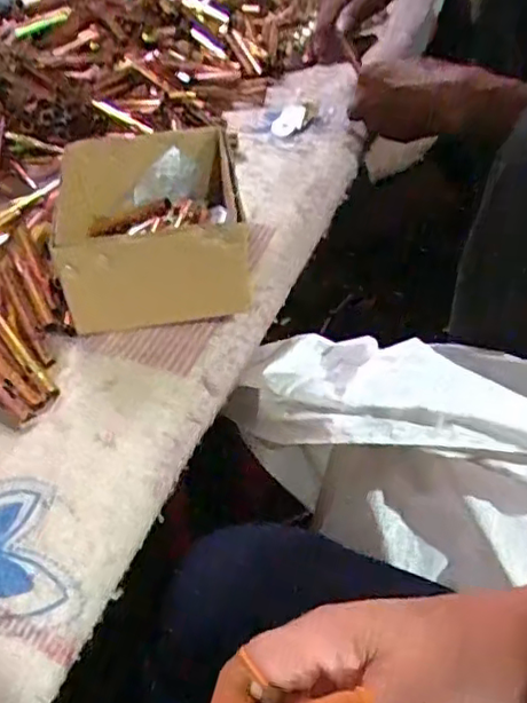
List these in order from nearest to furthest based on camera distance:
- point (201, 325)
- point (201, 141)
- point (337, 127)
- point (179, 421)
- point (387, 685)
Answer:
1. point (387, 685)
2. point (179, 421)
3. point (201, 325)
4. point (201, 141)
5. point (337, 127)

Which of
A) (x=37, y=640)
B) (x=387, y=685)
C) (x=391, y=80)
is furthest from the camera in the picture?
(x=391, y=80)

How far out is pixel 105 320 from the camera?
504 millimetres

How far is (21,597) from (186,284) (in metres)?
0.236

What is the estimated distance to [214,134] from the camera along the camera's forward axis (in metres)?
0.594

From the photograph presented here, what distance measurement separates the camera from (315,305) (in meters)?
1.053

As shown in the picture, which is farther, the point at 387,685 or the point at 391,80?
the point at 391,80

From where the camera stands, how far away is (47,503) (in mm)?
393

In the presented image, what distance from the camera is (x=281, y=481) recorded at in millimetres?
667

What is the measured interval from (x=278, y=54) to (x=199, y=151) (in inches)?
14.40

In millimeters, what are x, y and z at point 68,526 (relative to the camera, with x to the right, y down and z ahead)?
(-107, 96, 387)

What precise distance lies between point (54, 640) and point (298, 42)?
79.7 centimetres

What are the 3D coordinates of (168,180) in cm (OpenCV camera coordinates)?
(-8.0, -14.4, 60.9)

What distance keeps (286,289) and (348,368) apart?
140 millimetres

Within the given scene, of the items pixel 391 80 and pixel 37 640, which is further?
pixel 391 80

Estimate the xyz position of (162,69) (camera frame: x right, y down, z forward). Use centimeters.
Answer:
(-10.7, -29.8, 77.0)

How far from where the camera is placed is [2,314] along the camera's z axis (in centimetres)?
49.9

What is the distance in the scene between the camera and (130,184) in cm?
60.5

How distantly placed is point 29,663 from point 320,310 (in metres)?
0.780

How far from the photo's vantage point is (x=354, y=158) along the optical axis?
2.430 feet

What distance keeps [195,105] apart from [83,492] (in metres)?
0.482

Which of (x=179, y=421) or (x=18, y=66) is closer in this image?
(x=179, y=421)

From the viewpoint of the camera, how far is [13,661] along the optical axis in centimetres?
33.6
